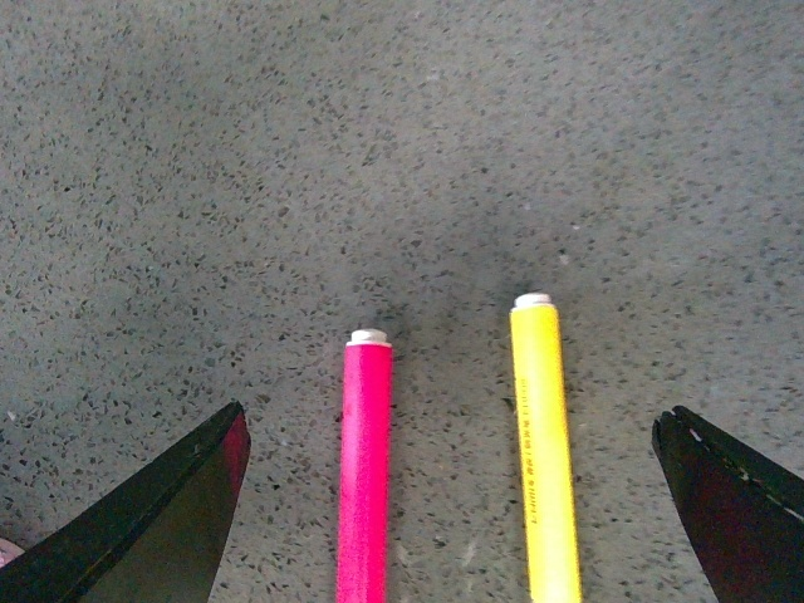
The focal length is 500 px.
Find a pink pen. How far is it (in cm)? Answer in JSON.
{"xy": [369, 354], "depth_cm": 16.3}
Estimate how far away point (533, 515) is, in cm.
15.4
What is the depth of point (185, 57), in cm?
20.8
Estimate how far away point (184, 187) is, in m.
0.195
